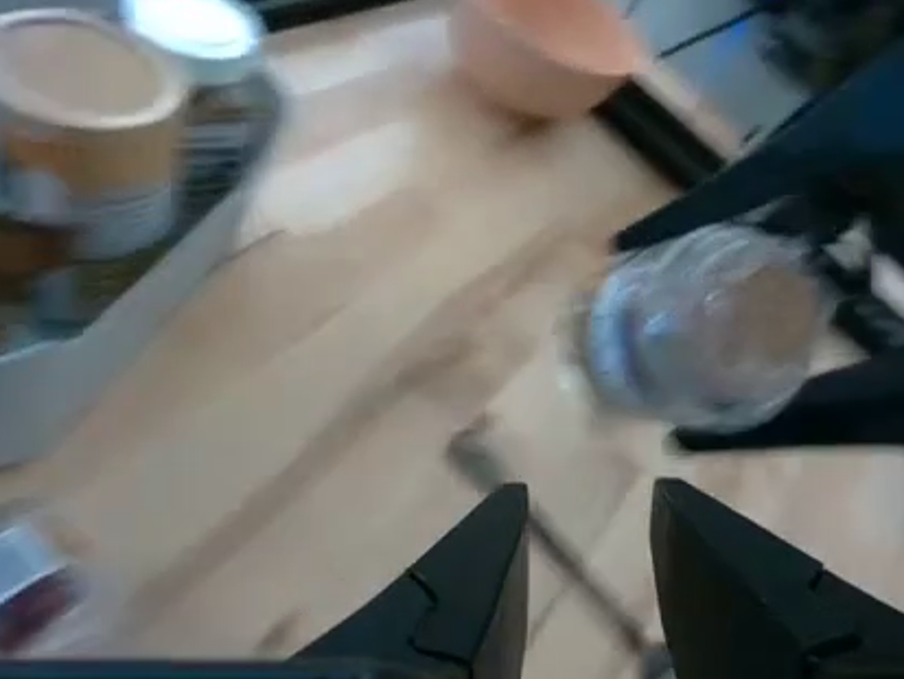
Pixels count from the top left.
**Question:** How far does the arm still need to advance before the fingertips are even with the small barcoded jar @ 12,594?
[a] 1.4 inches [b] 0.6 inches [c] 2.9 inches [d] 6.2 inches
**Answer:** [c] 2.9 inches

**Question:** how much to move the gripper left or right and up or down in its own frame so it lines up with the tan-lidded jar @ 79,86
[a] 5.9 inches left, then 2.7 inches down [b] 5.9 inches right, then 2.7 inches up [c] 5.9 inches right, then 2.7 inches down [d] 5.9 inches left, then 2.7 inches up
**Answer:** [d] 5.9 inches left, then 2.7 inches up

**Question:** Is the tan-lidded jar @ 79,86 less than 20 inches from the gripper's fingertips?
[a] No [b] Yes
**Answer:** [b] Yes

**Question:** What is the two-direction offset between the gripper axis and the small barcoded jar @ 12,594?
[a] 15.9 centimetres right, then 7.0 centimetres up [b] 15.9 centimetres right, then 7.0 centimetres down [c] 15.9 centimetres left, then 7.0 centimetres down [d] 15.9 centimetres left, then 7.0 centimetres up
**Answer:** [c] 15.9 centimetres left, then 7.0 centimetres down

